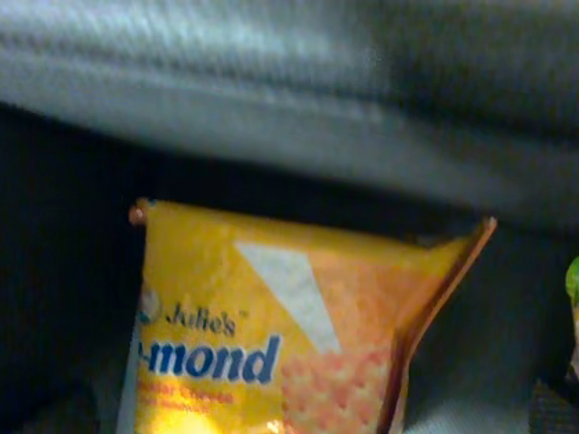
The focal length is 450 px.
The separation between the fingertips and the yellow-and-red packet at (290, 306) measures 0.03 meters.
